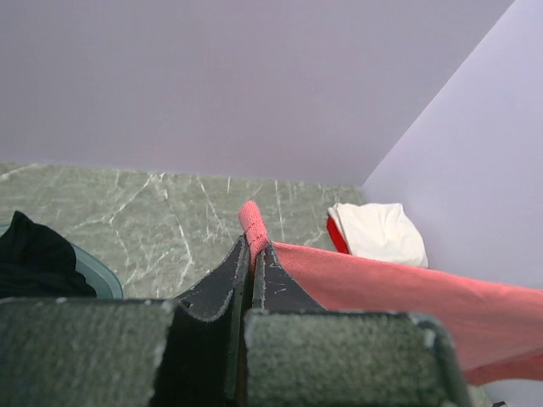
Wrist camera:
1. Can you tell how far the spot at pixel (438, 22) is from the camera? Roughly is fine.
30 in
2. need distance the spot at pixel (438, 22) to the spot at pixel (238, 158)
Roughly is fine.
23 in
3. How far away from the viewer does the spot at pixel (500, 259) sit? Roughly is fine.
31 in
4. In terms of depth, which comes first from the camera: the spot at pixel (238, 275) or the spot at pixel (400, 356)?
the spot at pixel (400, 356)
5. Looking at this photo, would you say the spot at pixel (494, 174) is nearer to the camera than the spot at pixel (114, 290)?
nope
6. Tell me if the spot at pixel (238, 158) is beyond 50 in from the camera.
nope
